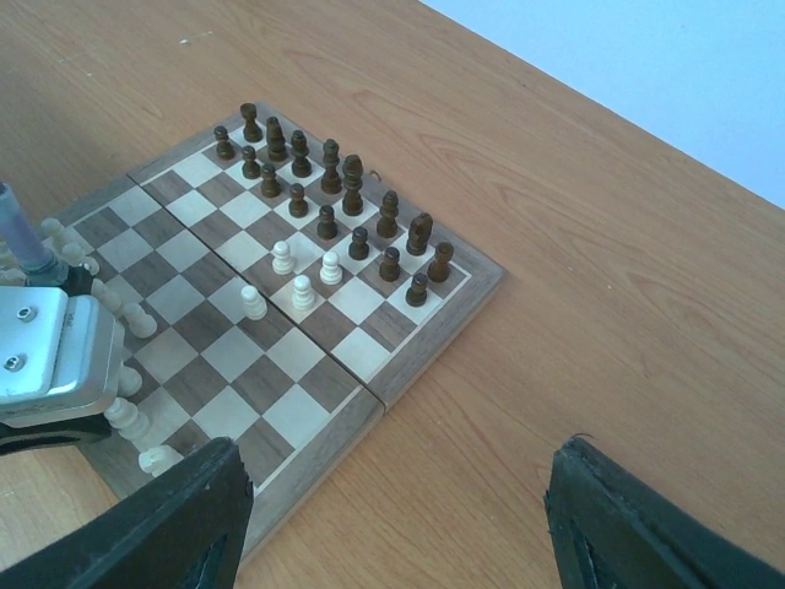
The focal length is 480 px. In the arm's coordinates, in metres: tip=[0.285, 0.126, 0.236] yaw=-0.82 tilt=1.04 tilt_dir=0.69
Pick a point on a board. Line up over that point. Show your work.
Board: at (385, 340)
Going straight down, the gripper lands at: (356, 561)
Offset right in the image ≈ 0.011 m
Offset up in the image ≈ 0.133 m
Image right, in the arm's axes = (cos(yaw), sin(yaw)) = (cos(-0.82), sin(-0.82)) = (0.682, -0.731)
Image up, in the arm's axes = (-sin(yaw), cos(yaw)) = (0.731, 0.682)
Move = offset right × image right + offset up × image up = 0.011 × (0.682, -0.731) + 0.133 × (0.731, 0.682) = (0.105, 0.083) m
New position = tip + move = (0.285, 0.126) + (0.105, 0.083) = (0.390, 0.209) m
Length of the move = √(0.105² + 0.083²) = 0.134 m
Lined up before the move (within 0.02 m)? 0.134 ≥ 0.02, so no
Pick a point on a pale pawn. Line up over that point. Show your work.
Pale pawn: at (254, 306)
Going straight down, the gripper lands at: (356, 561)
Offset right in the image ≈ -0.079 m
Offset up in the image ≈ 0.146 m
Image right, in the arm's axes = (cos(yaw), sin(yaw)) = (cos(-0.82), sin(-0.82)) = (0.682, -0.731)
Image up, in the arm's axes = (-sin(yaw), cos(yaw)) = (0.731, 0.682)
Move = offset right × image right + offset up × image up = -0.079 × (0.682, -0.731) + 0.146 × (0.731, 0.682) = (0.053, 0.157) m
New position = tip + move = (0.285, 0.126) + (0.053, 0.157) = (0.338, 0.283) m
Length of the move = √(0.053² + 0.157²) = 0.166 m
Lined up before the move (within 0.02 m)? 0.166 ≥ 0.02, so no
